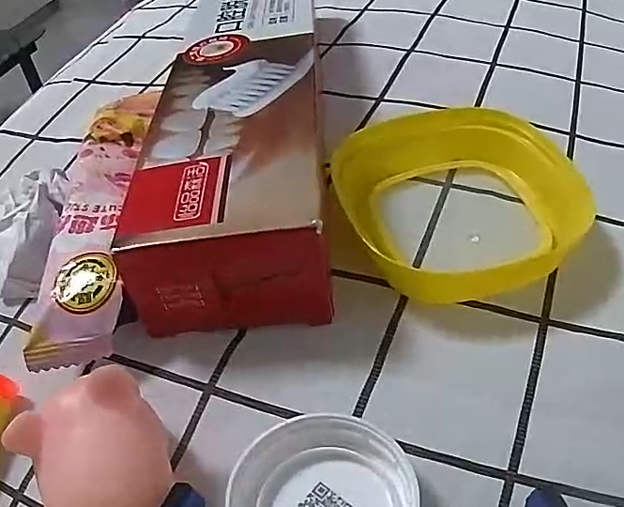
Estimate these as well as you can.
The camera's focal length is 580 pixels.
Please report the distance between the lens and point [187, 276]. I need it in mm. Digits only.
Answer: 141
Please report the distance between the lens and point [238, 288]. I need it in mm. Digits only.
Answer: 145
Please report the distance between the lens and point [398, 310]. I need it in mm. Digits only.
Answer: 155
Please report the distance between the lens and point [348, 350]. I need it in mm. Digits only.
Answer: 148
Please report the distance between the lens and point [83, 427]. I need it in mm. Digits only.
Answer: 111
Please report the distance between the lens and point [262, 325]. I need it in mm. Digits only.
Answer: 155
